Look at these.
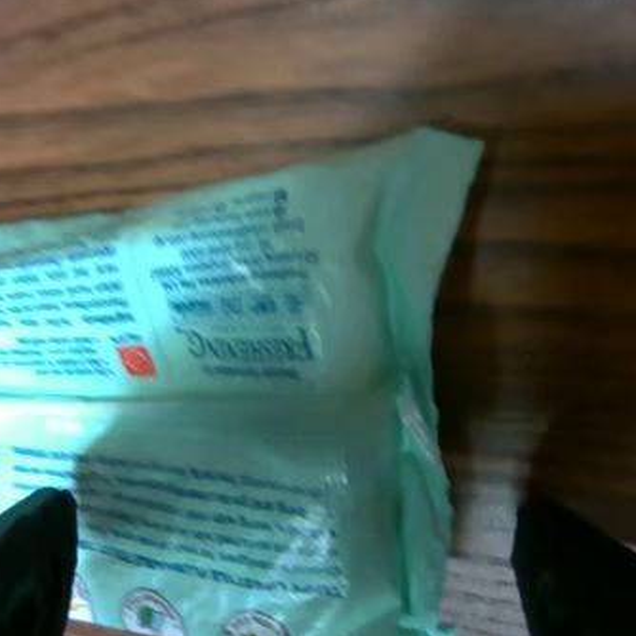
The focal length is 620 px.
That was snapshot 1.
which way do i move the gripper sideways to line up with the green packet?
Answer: left
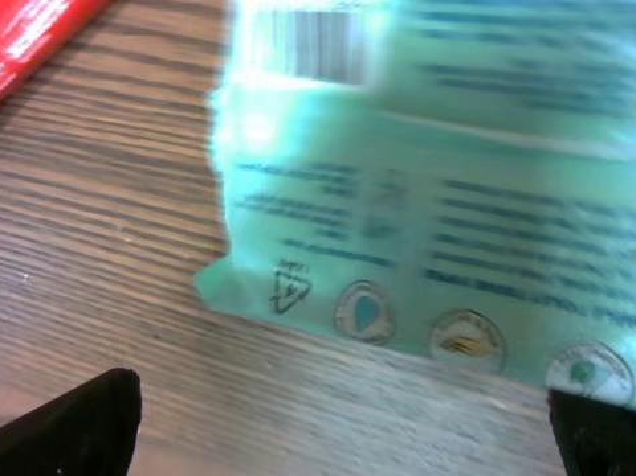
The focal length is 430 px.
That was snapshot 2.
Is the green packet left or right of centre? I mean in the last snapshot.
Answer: right
